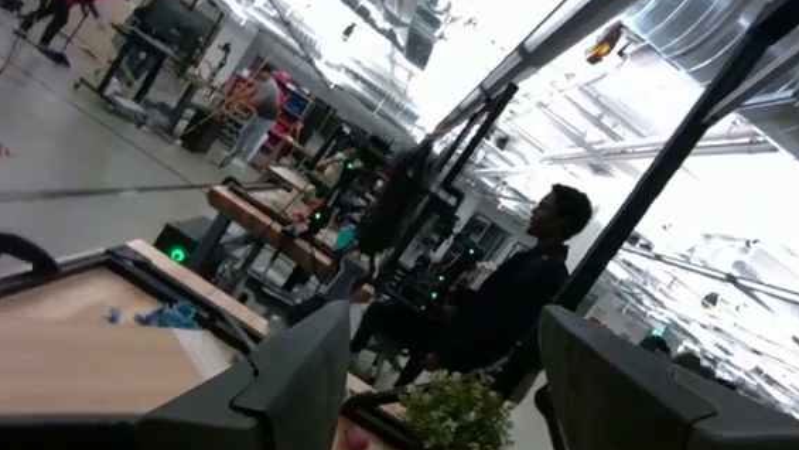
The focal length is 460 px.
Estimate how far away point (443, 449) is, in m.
0.726
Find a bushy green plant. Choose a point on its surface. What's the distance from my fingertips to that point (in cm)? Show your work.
Where the fingertips would meet: at (451, 327), depth ≈ 11.0 cm
Bushy green plant: at (457, 420), depth ≈ 73.6 cm
Ahead = object depth - fingertip depth = 73.6 - 11.0 = 62.6 cm
Right of the fingertips ≈ 6.9 cm
Down from the fingertips ≈ 26.0 cm
Distance = √(ahead² + right² + down²) = √(62.6² + 6.9² + 26.0²) = 68.1 cm
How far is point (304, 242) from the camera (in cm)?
194.7
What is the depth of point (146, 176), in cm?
398.6
